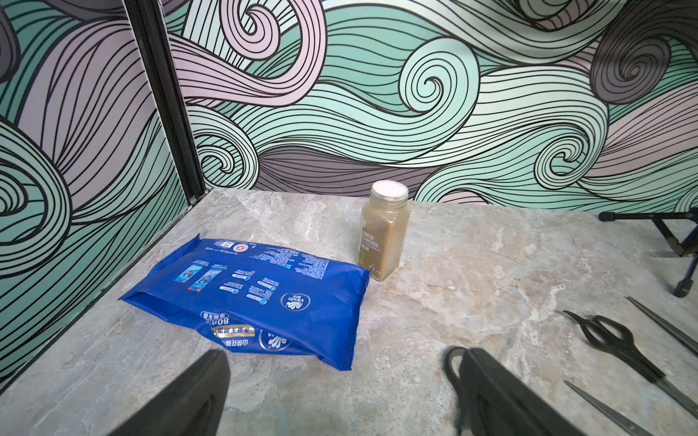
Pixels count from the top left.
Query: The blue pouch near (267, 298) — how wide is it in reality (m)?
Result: 0.118 m
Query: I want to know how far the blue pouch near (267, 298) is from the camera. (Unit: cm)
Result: 22.9 cm
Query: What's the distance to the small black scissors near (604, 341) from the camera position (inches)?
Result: 9.8 in
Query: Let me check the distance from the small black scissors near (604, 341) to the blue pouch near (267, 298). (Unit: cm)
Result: 34.1 cm
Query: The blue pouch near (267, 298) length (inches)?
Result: 8.5 in
